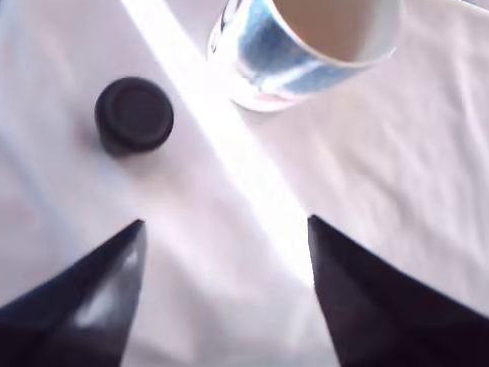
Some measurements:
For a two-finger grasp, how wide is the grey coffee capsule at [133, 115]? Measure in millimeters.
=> About 37mm.
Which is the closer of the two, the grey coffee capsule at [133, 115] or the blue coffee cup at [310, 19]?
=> The grey coffee capsule.
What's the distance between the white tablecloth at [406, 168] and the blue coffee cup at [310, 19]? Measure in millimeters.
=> About 122mm.
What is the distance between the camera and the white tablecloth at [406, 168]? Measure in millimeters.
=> About 307mm.
